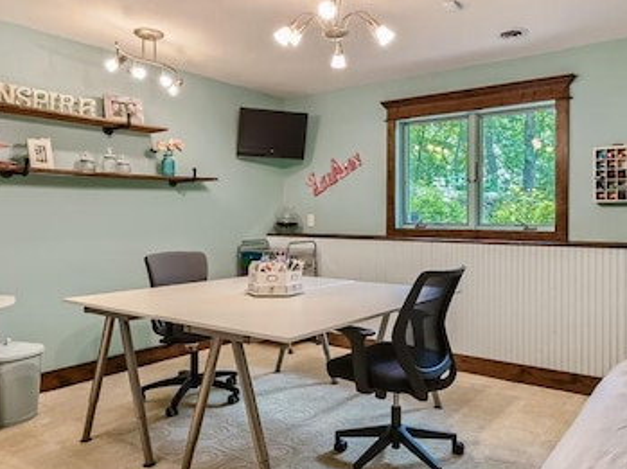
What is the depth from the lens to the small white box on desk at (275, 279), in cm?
292.8
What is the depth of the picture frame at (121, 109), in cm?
397.3
